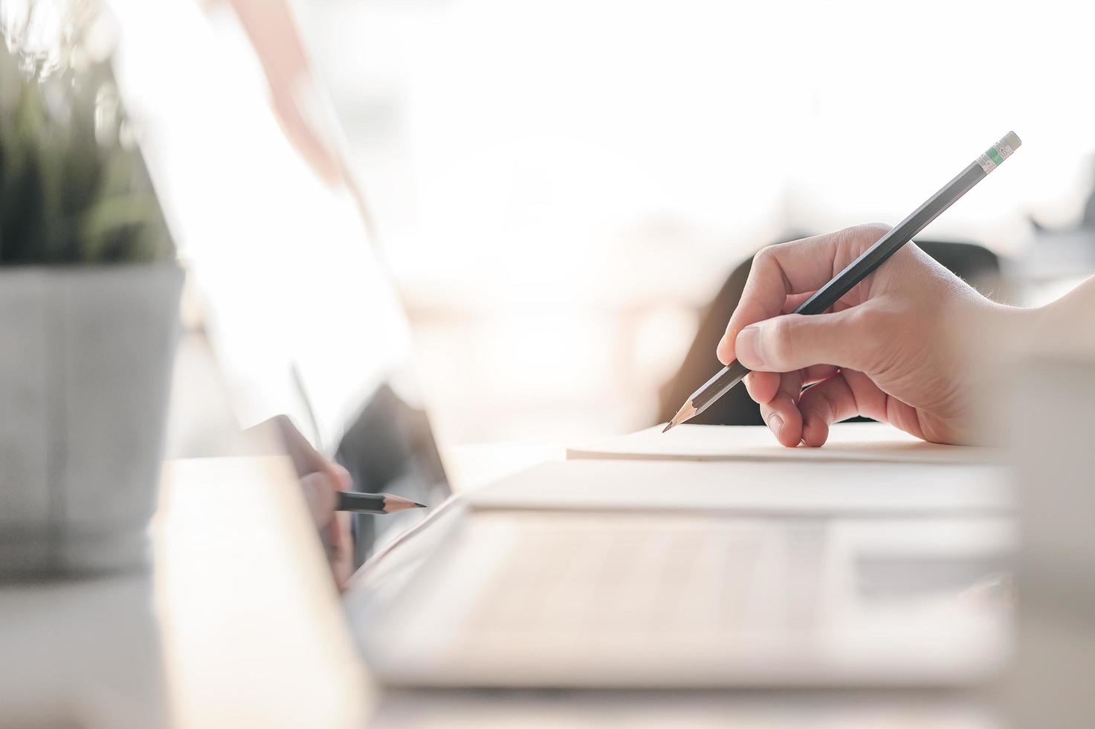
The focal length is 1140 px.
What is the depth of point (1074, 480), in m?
0.195
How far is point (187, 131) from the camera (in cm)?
31.6
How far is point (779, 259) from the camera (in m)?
0.531
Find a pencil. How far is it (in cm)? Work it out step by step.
Pixel: (861, 266)
Opposite edges: (661, 431), (1016, 138)
Size in pixels = √((1016 − 661)² + (431 − 138)²) = 460 px
Actual size ≈ 18.7 cm
Depth = focal length × actual size ÷ size in pixels = 1140 × 18.7 ÷ 460 = 46.3 cm
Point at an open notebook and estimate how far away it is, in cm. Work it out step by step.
Pixel: (770, 449)
Opposite edges: (566, 449), (997, 453)
Size in pixels = √((997 − 566)² + (453 − 449)²) = 431 px
Actual size ≈ 17.2 cm
Depth = focal length × actual size ÷ size in pixels = 1140 × 17.2 ÷ 431 = 45.5 cm
